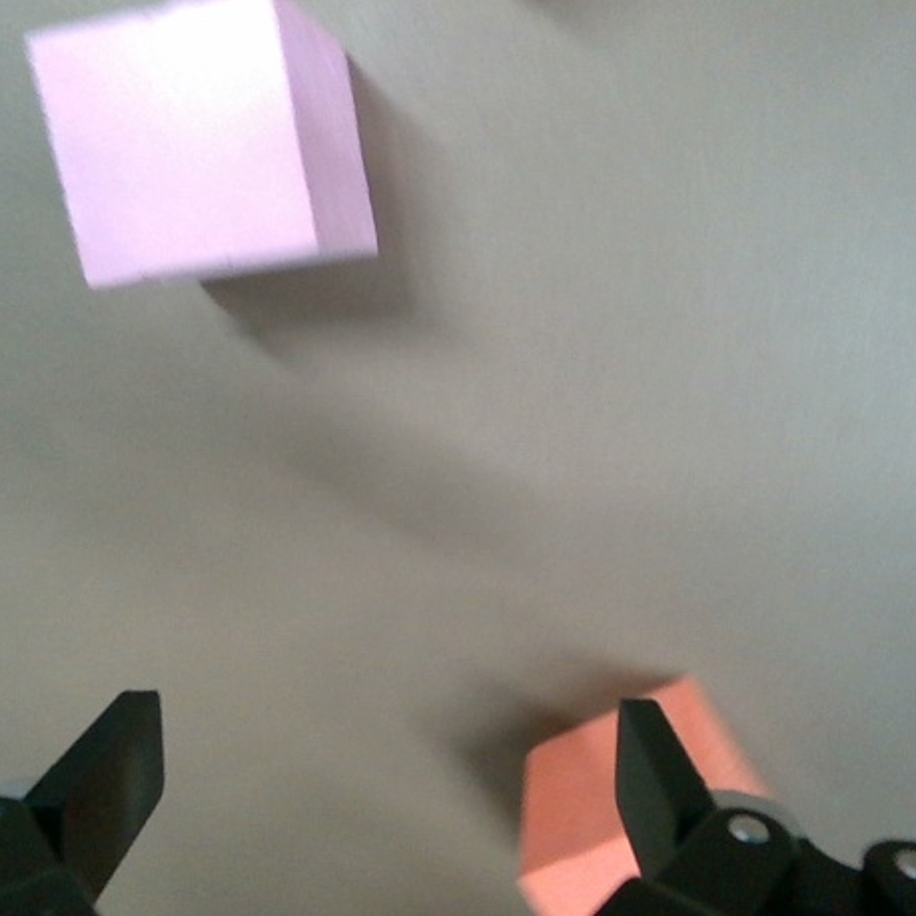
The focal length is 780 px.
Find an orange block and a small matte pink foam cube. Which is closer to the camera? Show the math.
Orange block: at (577, 855), depth ≈ 21.0 cm
Small matte pink foam cube: at (200, 112), depth ≈ 17.6 cm
Comparison: 17.6 < 21.0
Closer to the camera: small matte pink foam cube
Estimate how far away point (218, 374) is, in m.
0.256
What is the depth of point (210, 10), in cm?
17.1
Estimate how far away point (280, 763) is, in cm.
28.8
